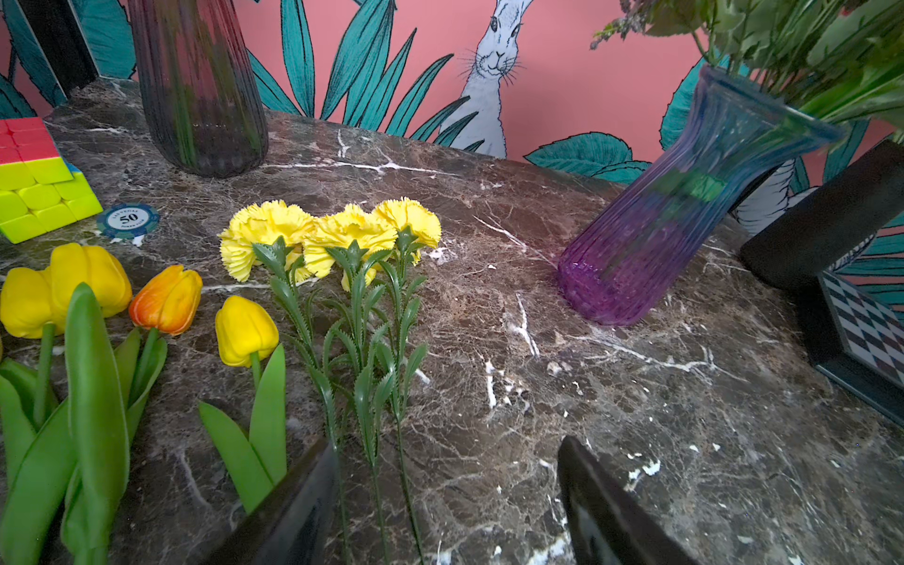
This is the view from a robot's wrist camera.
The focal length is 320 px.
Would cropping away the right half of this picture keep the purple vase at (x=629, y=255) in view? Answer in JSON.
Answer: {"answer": "no"}
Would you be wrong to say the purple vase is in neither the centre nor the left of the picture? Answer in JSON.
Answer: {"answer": "no"}
